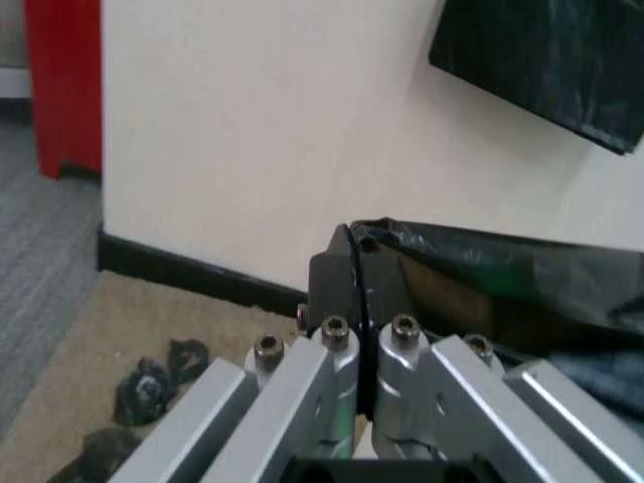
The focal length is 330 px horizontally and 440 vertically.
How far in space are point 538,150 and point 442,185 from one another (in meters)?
0.154

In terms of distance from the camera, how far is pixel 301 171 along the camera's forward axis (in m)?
0.504

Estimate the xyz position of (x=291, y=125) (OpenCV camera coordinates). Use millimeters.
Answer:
(-43, -129, 472)

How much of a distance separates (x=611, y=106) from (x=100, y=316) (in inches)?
29.90

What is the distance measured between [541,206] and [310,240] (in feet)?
1.304

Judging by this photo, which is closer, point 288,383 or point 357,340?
point 288,383

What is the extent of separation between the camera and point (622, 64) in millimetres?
418

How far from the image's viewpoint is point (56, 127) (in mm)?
587

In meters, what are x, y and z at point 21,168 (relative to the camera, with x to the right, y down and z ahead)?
(-0.574, -0.109, 0.620)

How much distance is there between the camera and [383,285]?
0.106 metres

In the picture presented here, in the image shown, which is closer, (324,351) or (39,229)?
(324,351)

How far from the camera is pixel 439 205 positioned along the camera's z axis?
54.4cm

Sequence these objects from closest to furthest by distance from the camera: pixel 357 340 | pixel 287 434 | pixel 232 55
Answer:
pixel 287 434, pixel 357 340, pixel 232 55

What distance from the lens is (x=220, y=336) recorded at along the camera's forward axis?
543 millimetres

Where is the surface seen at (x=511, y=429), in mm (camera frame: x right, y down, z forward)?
(35, 25, 59)

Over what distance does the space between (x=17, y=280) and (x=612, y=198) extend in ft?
3.141

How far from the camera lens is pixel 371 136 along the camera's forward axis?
0.487 metres

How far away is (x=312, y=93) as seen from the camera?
17.87 inches

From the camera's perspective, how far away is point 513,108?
0.485 m

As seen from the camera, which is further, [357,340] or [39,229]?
[39,229]

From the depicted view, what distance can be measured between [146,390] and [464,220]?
0.531 m

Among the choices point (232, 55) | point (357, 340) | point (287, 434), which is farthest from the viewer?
point (232, 55)

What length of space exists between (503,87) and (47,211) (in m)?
0.753
